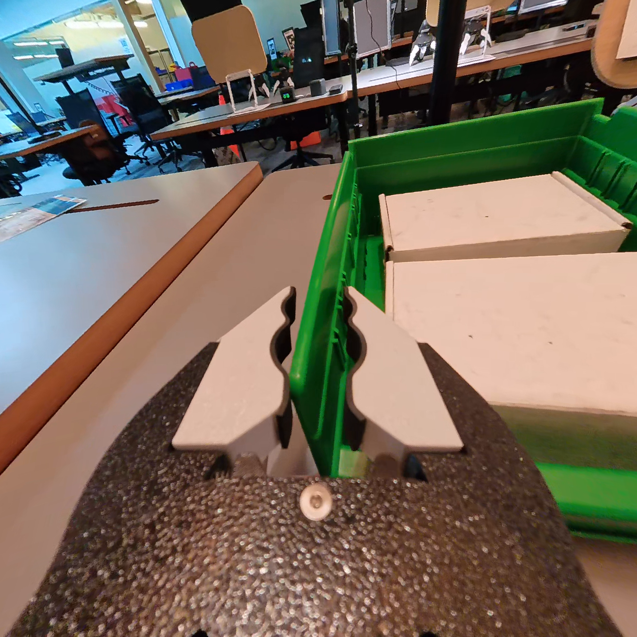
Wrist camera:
**closest to cam between point (295, 59) and point (288, 130)?**
point (288, 130)

**quick check: point (231, 204) or point (269, 15) closer to cam?**
point (231, 204)

**I want to know how far point (358, 501) is from the camera. Give it in inches.**
2.0

